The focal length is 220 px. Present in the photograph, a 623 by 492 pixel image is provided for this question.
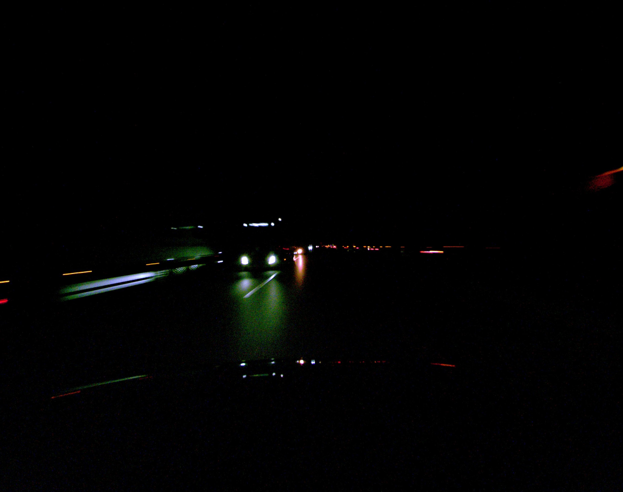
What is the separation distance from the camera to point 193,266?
11.5 metres

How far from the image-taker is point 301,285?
9129mm

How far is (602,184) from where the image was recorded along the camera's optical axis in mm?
22050

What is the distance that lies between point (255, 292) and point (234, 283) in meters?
2.67

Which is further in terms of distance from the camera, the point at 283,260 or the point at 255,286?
the point at 283,260

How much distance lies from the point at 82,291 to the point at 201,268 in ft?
21.3

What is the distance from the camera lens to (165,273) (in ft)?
31.0

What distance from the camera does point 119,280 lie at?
8614 mm

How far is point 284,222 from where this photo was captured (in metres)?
19.3

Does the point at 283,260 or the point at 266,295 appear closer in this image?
the point at 266,295

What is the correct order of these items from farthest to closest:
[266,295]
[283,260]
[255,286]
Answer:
[283,260]
[255,286]
[266,295]

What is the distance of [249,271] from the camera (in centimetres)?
1531

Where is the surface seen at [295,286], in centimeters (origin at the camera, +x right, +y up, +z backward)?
(-72, -159, -905)

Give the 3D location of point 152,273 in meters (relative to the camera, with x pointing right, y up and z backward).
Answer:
(-6.30, -0.99, -8.62)

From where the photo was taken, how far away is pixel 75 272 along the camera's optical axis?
5.75 metres

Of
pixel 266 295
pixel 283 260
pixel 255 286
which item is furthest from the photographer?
pixel 283 260

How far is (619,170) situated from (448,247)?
23.6m

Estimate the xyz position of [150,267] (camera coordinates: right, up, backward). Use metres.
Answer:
(-6.39, -0.73, -8.61)

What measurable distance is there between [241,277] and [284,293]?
5.80 meters

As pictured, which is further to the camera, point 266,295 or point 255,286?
point 255,286

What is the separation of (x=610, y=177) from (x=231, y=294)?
37290 mm

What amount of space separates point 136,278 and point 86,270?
6.00 feet

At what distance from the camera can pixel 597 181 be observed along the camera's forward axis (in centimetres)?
2374
